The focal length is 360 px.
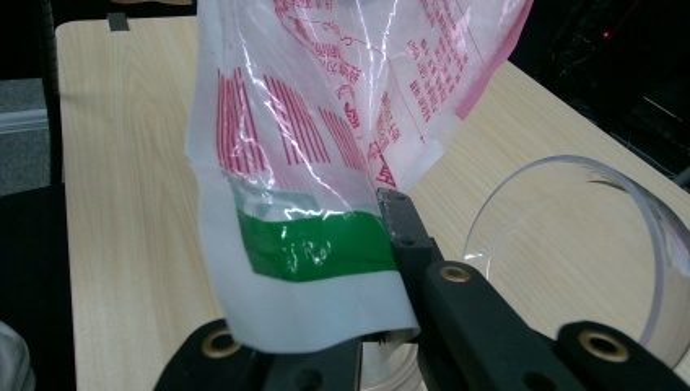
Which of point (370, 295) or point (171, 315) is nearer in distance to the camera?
point (370, 295)

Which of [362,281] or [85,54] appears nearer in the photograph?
[362,281]

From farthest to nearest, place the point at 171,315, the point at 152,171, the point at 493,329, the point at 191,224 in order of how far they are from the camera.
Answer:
the point at 152,171
the point at 191,224
the point at 171,315
the point at 493,329

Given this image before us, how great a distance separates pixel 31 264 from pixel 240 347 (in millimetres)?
367

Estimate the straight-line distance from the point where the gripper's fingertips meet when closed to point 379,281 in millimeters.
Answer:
39

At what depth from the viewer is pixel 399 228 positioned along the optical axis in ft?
0.30

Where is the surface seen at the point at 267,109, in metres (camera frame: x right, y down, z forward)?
(-0.019, -0.021, 0.086)

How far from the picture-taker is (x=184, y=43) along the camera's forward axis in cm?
44.3

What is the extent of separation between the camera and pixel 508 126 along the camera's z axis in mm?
440

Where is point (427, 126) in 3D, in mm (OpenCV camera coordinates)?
(33, -27, 139)

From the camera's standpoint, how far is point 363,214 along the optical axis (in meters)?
0.08

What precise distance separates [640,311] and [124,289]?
393 millimetres

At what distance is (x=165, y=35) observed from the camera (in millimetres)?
449

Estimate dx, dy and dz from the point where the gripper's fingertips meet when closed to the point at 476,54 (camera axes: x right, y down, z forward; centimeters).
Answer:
(3.9, -5.8, 1.7)

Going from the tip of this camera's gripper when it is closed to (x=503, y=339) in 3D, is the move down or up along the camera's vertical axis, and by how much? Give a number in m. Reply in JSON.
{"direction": "down", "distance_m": 0.017}

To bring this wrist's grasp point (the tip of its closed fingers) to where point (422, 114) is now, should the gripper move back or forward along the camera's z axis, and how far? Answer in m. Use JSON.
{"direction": "forward", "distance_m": 0.027}

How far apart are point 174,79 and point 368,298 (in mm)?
404

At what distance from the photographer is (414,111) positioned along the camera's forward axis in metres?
0.14

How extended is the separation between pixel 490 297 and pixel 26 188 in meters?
1.31

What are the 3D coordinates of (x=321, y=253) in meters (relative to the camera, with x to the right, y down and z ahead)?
(-0.005, 0.012, 0.073)

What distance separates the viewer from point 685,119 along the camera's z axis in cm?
158.9

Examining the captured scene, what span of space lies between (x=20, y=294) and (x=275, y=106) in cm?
35.2

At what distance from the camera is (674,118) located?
1.62 metres

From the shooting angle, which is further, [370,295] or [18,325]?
[18,325]

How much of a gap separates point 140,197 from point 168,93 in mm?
144

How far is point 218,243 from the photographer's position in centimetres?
7.0

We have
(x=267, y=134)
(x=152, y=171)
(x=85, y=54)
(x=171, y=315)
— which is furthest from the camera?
(x=85, y=54)
